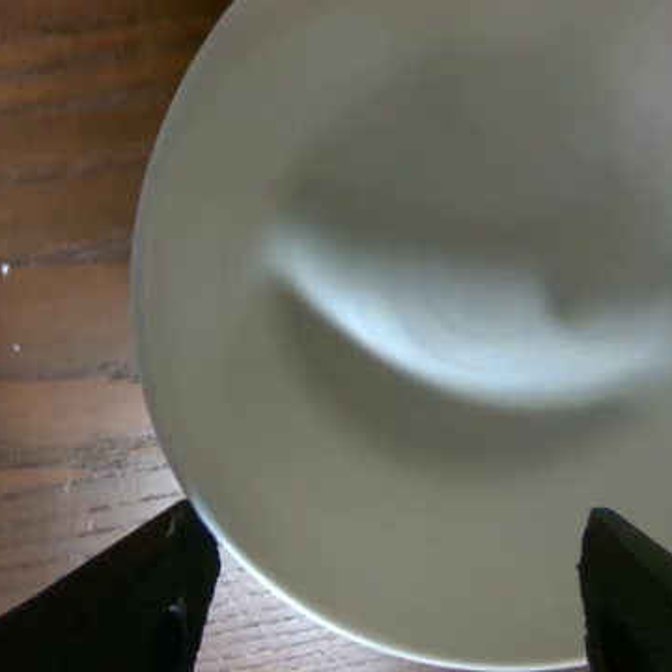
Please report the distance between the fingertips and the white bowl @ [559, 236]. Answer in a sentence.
The fingertips are 72 millimeters from the white bowl @ [559, 236].
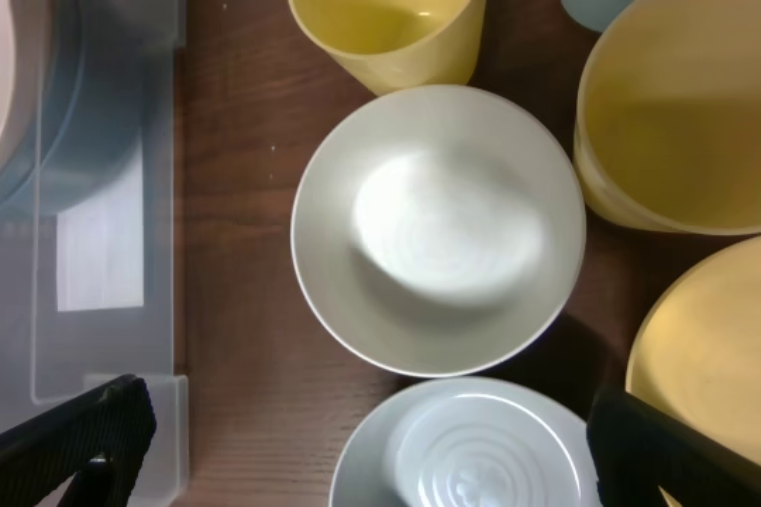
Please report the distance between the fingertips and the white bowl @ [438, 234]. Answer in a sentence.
The fingertips are 145 millimeters from the white bowl @ [438, 234].
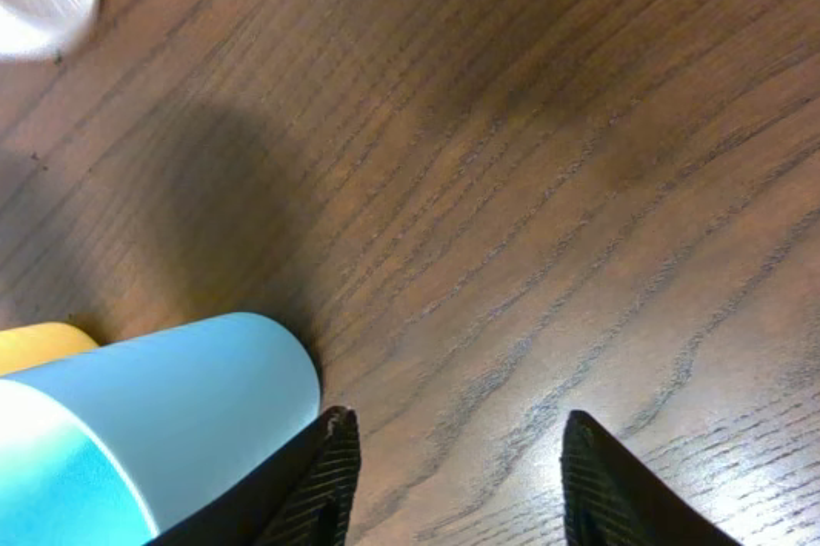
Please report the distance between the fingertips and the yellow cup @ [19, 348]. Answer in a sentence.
The fingertips are 208 millimeters from the yellow cup @ [19, 348].
